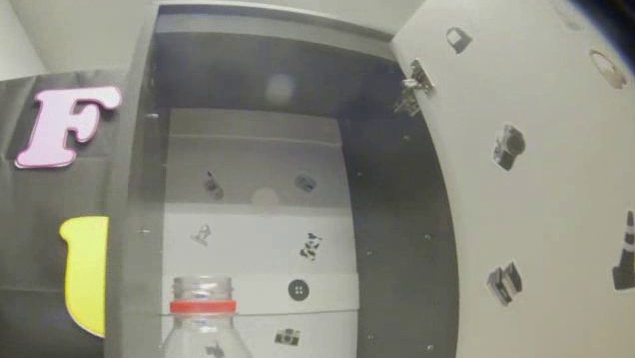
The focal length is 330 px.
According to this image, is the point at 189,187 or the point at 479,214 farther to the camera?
the point at 189,187

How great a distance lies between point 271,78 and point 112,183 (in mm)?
407

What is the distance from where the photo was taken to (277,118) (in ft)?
2.305

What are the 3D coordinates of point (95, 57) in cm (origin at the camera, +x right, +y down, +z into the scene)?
(-160.1, -123.3, 195.5)

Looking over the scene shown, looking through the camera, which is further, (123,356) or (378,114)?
(378,114)

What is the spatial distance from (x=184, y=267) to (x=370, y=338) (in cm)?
36.3

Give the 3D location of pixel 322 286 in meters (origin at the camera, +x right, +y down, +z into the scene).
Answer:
(0.017, 0.218, 0.557)

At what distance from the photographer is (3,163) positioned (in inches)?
22.02

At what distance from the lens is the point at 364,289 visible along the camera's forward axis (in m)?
0.560

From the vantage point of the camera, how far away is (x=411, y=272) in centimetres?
44.8

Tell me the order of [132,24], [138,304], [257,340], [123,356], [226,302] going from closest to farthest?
1. [226,302]
2. [123,356]
3. [138,304]
4. [257,340]
5. [132,24]

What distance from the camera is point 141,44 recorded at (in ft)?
1.031

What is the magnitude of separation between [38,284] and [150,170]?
50.5cm

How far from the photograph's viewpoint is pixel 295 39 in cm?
45.1

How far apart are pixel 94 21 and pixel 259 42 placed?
6.890ft

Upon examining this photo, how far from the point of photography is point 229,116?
0.664m

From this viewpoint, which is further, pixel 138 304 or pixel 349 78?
pixel 349 78

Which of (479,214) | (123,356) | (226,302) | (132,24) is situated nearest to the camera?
(226,302)

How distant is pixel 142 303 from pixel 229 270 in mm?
243

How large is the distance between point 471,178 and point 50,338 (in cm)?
85.0

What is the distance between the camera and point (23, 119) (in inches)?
25.74

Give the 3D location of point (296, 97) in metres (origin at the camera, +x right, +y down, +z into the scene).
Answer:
(-0.034, -0.190, 0.644)

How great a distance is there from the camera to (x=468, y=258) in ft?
1.109
